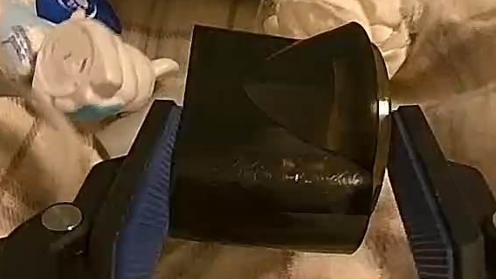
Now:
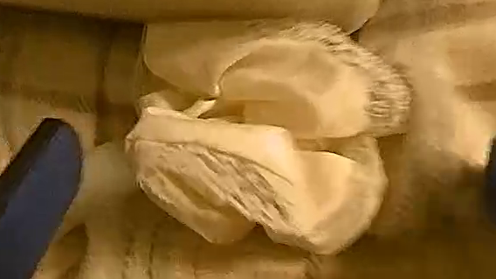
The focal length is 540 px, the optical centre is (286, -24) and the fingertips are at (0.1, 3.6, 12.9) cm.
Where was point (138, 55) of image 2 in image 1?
[259, 3]
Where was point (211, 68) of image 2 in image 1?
out of view
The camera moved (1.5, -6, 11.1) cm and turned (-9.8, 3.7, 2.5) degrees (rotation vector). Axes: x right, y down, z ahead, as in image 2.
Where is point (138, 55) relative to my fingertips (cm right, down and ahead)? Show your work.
In image 1: (259, 3)
Lens distortion: small
Corrected for the turn = (259, 3) rotated by (9.8, -3.7, -2.5) degrees = (223, -88)
Shift in y = -88 - 55 = -143 px
Pixels from centre = -88 - (-24) = -64 px
Depth = (focal length · move down - pixels from centre · move ahead) / shift = (540 · (-6) - (-64) · 11.1) / (-143) = (-3240 - (-710.4)) / (-143) = -2529.6 / (-143) = 17.7 cm
Right of the camera ≈ -5.0 cm
Down from the camera ≈ 2.7 cm
Offset = (right, down, depth) - fingertips = (-5.0, 2.7, 17.7) - (0.1, 3.6, 12.9) = (-5.1, -0.9, 4.8) cm
Between the fingers? no
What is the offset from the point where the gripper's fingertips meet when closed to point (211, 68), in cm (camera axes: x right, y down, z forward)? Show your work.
In image 1: out of view, so can't triangulate
Depth ≈ 14.1 cm
Right of the camera = (x - centre x) · depth / focal length = (211 - 286) · 14.1 / 540 = -2.0 cm
Down from the camera = (y - centre y) · depth / focal length = (68 - (-24)) · 14.1 / 540 = 2.4 cm
Offset = (right, down, depth) - fingertips = (-2.0, 2.4, 14.1) - (0.1, 3.6, 12.9) = (-2.1, -1.2, 1.2) cm
Between the fingers? maybe
